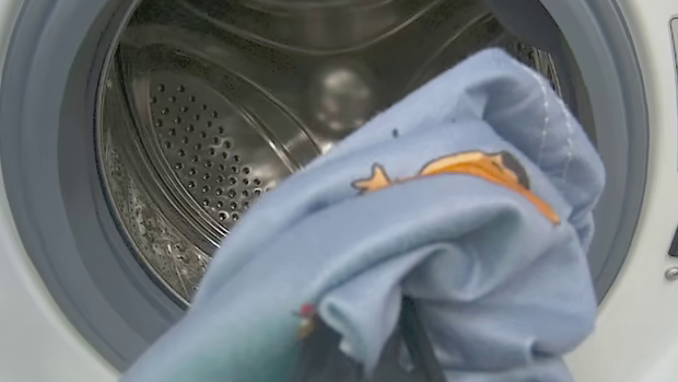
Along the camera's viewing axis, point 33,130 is 26 centimetres out.
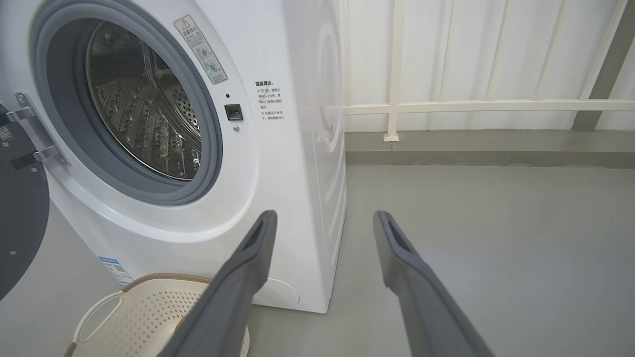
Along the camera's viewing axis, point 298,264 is 44 centimetres out.
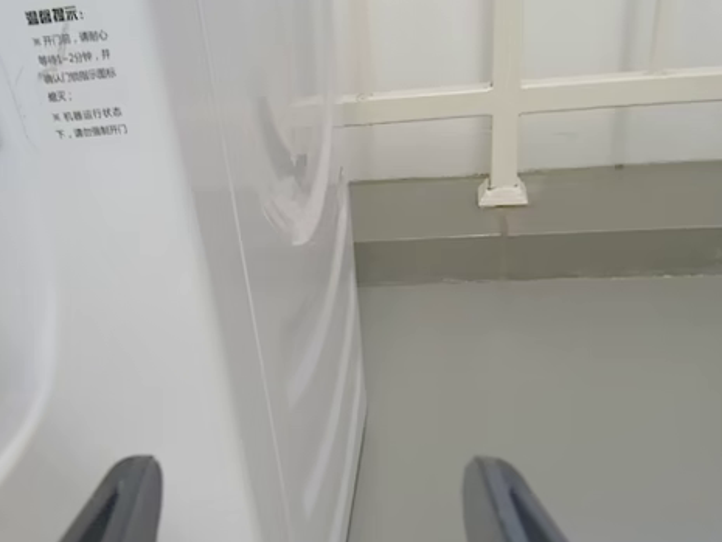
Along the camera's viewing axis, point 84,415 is 35 centimetres out.
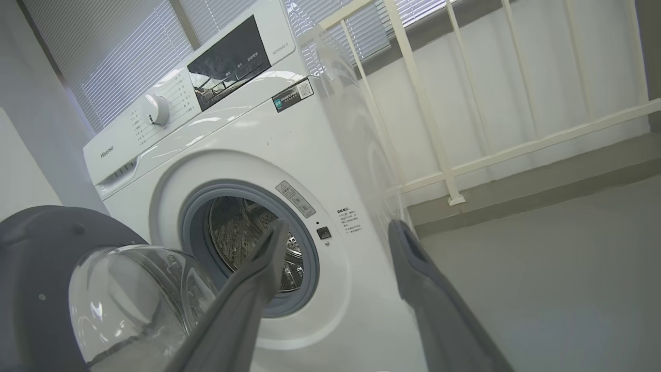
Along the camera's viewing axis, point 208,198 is 49 centimetres out.
